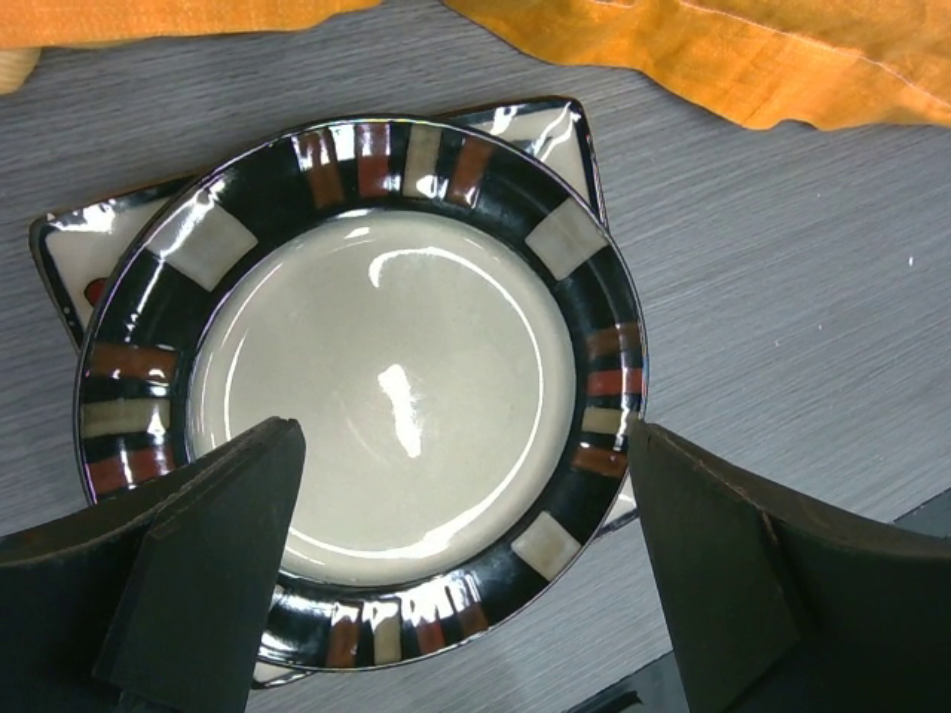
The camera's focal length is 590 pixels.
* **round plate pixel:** (372, 386)
